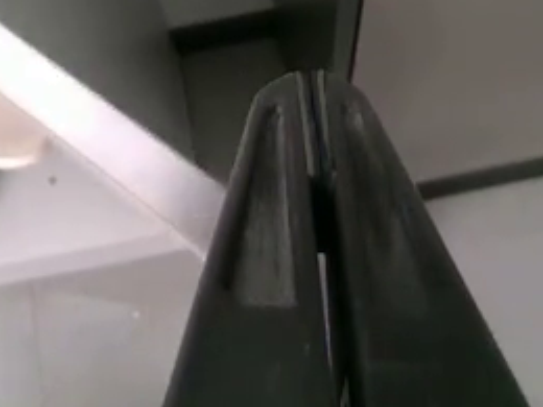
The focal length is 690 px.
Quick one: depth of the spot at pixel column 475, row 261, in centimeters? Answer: 101.4 centimeters, roughly.
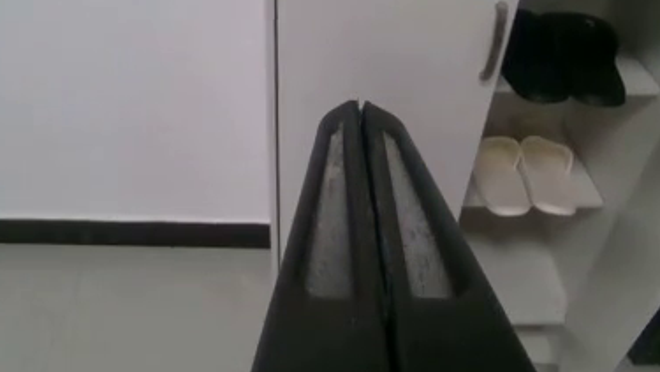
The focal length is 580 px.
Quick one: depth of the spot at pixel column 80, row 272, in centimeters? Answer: 109.5 centimeters, roughly.
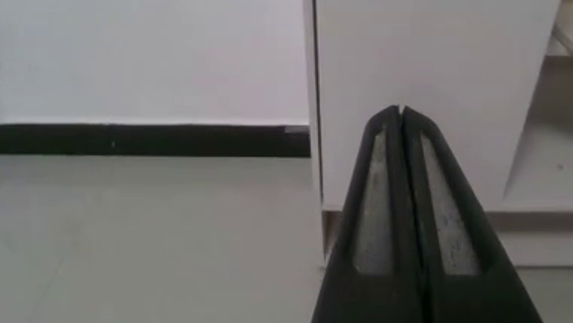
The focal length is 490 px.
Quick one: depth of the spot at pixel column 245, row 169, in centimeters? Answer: 89.8 centimeters, roughly.
